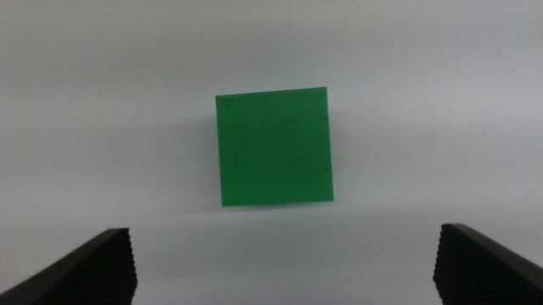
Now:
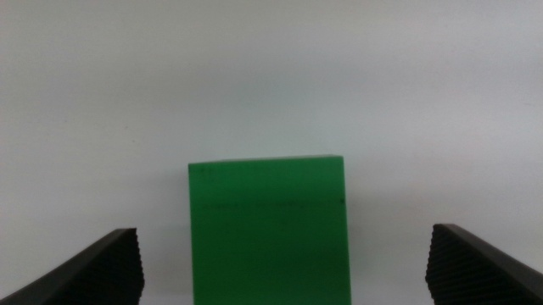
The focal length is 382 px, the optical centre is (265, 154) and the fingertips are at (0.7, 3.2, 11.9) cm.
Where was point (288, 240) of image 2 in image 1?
[286, 147]
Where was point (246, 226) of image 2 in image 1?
[257, 138]
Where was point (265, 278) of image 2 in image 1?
[270, 174]
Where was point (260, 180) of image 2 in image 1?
[267, 106]
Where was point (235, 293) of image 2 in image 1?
[250, 185]
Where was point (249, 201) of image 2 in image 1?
[259, 120]
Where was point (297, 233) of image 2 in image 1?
[292, 142]
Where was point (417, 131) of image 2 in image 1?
[389, 81]
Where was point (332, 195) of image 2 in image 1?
[318, 114]
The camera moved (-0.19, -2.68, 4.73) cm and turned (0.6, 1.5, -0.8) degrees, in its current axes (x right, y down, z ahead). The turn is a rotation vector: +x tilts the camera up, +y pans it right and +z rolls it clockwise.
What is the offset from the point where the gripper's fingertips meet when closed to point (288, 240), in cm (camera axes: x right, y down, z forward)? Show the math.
Match in image 1: (286, 147)
Lens distortion: small
Without the rotation = (286, 147) rotated by (-0.6, -1.5, 0.8) degrees = (276, 151)
Shift in y = 151 − 240 = -89 px
Pixels from centre = 151 − 154 = -3 px
Depth = (focal length × move down − pixels from centre × move ahead) ÷ shift = (382 × (-2.68) − (-3) × 4.73) ÷ (-89) = (-1023.76 − (-14.19)) ÷ (-89) = -1009.57 ÷ (-89) = 11.3 cm
Right of the camera = (x − centre x) × depth ÷ focal length = (288 − 265) × 11.3 ÷ 382 = 0.7 cm
Down from the camera = (y − centre y) × depth ÷ focal length = (240 − 154) × 11.3 ÷ 382 = 2.5 cm
From the fingertips = (right, down, depth) − fingertips = (0.7, 2.5, 11.3) − (0.7, 3.2, 11.9) = (0.0, -0.7, -0.6) cm
Would the fingertips close on that exact spot? yes
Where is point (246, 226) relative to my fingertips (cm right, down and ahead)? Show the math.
Match in image 1: (257, 138)
Lens distortion: small
Without the rotation = (257, 138) rotated by (-0.6, -1.5, 0.8) degrees = (247, 142)
Shift in y = 142 − 226 = -84 px
Pixels from centre = 142 − 154 = -12 px
Depth = (focal length × move down − pixels from centre × move ahead) ÷ shift = (382 × (-2.68) − (-12) × 4.73) ÷ (-84) = (-1023.76 − (-56.76)) ÷ (-84) = -967 ÷ (-84) = 11.5 cm
Right of the camera = (x − centre x) × depth ÷ focal length = (246 − 265) × 11.5 ÷ 382 = -0.6 cm
Down from the camera = (y − centre y) × depth ÷ focal length = (226 − 154) × 11.5 ÷ 382 = 2.2 cm
From the fingertips = (right, down, depth) − fingertips = (-0.6, 2.2, 11.5) − (0.7, 3.2, 11.9) = (-1.3, -1.0, -0.4) cm
Would the fingertips close on that exact spot? maybe
